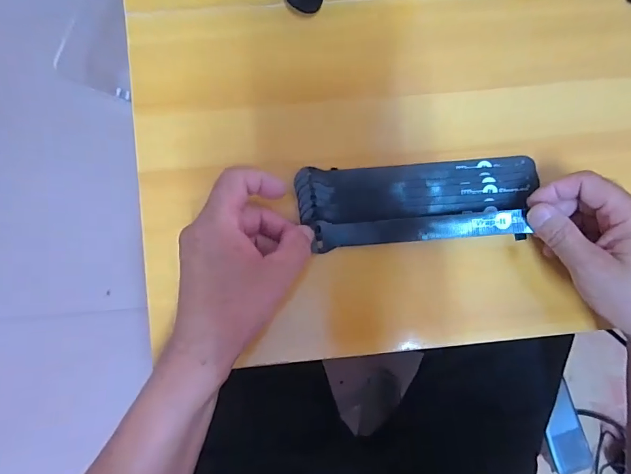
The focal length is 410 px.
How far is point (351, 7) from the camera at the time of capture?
13.26 inches

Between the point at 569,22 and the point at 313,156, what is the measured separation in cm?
26.0

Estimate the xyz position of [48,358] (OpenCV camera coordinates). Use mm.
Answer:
(-610, 279, 1036)

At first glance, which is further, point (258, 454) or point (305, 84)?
point (258, 454)

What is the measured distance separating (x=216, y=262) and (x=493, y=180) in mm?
228

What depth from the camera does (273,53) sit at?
1.131ft

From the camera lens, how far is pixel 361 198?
1.125 feet

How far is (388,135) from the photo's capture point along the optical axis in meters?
0.345

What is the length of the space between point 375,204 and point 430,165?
0.058 m

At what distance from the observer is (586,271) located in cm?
26.0

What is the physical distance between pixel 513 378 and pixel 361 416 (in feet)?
1.028

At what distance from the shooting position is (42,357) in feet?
3.379

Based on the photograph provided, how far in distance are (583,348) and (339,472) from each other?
0.396 m

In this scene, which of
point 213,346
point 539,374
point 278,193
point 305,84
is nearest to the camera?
point 213,346

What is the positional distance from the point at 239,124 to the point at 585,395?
0.614 metres

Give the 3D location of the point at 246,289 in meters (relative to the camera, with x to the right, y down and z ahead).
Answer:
(-0.043, 0.033, 0.272)

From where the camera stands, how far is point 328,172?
1.112 ft

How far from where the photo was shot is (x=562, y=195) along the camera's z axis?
28.3 centimetres

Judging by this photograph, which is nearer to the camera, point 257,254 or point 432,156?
point 257,254

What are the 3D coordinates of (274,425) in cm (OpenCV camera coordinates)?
(-4.2, 21.2, 47.3)

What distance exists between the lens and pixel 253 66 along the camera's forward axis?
34.6cm

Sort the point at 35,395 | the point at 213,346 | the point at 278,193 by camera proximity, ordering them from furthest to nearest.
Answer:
the point at 35,395 > the point at 278,193 > the point at 213,346
